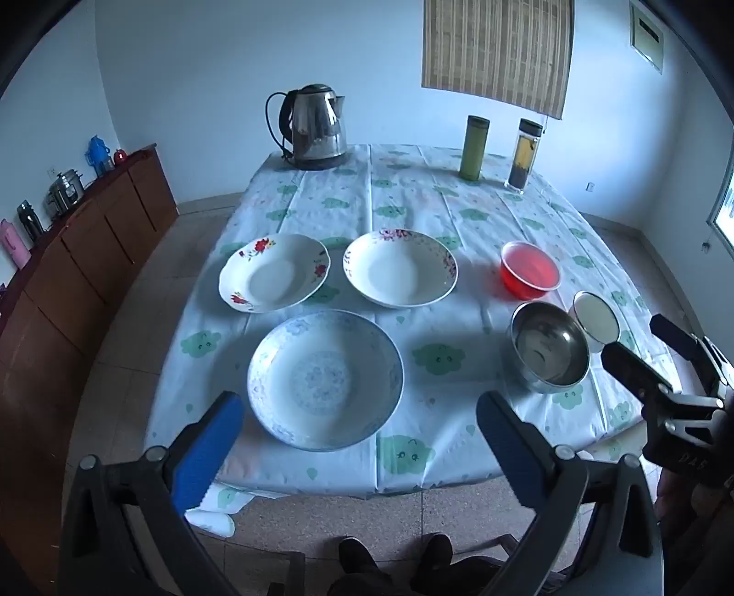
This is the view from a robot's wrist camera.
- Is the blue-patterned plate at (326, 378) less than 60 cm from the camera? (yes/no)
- yes
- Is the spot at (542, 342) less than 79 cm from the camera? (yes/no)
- yes
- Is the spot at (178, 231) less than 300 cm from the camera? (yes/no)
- yes
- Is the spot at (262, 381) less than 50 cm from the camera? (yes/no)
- yes
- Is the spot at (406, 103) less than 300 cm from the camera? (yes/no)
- yes
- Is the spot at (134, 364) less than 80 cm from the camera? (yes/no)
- no
